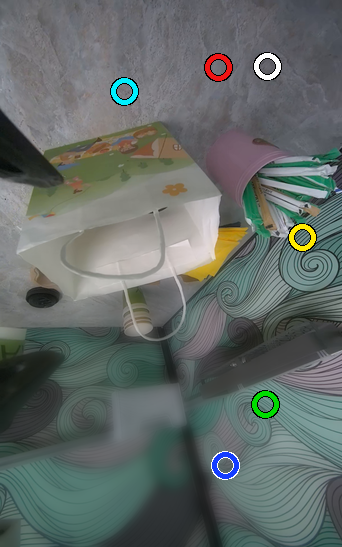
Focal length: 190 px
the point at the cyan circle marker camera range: 12.7 inches.
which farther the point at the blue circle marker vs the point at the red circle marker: The point at the blue circle marker.
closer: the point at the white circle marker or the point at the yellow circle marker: The point at the white circle marker.
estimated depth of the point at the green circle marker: 23.4 inches.
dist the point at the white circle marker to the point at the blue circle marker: 43.3 inches.
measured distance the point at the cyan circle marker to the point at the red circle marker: 6.1 inches.
